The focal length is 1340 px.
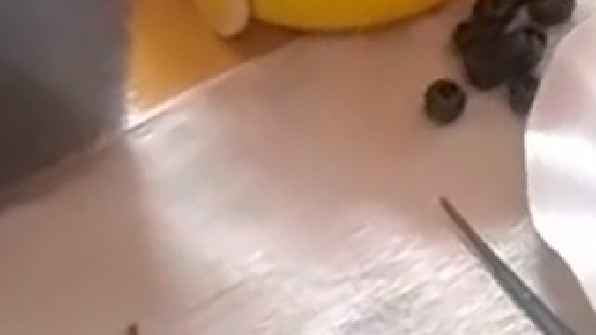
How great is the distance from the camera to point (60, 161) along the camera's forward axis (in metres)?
0.48

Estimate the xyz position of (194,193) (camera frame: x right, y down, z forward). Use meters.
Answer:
(-0.036, 0.009, 0.484)

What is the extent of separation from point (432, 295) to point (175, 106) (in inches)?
4.99

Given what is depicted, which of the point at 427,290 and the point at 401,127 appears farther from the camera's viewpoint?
the point at 401,127

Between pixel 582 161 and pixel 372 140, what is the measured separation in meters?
0.08

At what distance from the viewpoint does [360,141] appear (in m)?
0.50

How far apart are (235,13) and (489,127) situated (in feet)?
0.35

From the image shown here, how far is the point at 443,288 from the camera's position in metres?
0.46

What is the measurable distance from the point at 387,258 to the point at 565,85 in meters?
0.10

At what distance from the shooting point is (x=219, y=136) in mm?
501

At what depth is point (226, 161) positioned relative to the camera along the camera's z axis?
494 mm

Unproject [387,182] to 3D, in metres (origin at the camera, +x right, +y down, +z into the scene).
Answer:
(0.032, 0.005, 0.487)

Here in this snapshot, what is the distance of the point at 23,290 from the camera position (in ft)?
1.51

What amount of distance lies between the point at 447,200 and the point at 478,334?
0.185ft

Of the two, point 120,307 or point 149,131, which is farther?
point 149,131

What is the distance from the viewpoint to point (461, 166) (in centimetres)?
49.1

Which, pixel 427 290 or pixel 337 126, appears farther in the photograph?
pixel 337 126

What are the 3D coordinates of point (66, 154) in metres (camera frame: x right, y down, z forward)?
(-0.081, -0.004, 0.483)

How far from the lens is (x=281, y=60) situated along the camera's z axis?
52.4cm

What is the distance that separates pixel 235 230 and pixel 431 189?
7.2cm

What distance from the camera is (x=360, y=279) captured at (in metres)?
0.46
